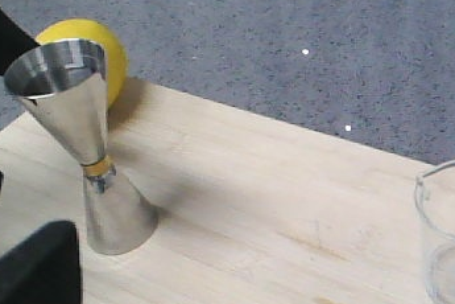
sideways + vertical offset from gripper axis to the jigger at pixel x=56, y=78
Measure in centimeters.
The gripper should go 11.8 centimetres left and 3.5 centimetres down.
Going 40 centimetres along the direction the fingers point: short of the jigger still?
no
